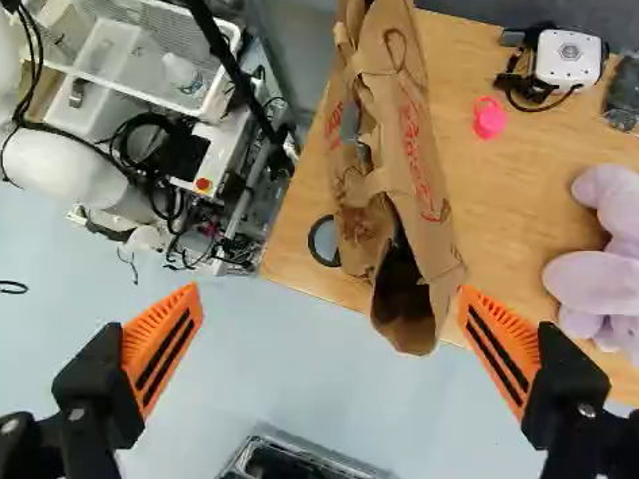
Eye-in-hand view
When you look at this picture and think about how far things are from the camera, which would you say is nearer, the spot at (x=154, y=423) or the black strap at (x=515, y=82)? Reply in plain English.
Comparing the spot at (x=154, y=423) with the black strap at (x=515, y=82), the nearer to the camera is the black strap at (x=515, y=82).
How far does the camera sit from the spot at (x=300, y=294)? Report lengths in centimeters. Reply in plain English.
The camera is separated from the spot at (x=300, y=294) by 126.0 centimeters.
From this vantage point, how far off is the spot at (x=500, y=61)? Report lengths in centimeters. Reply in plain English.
The camera sees the spot at (x=500, y=61) at a depth of 59.0 centimeters.
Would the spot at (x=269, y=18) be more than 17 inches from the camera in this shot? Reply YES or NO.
YES
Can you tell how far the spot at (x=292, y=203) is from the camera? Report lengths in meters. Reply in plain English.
Measured from the camera, the spot at (x=292, y=203) is 0.593 meters away.
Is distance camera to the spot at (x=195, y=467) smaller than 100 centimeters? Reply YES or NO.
NO
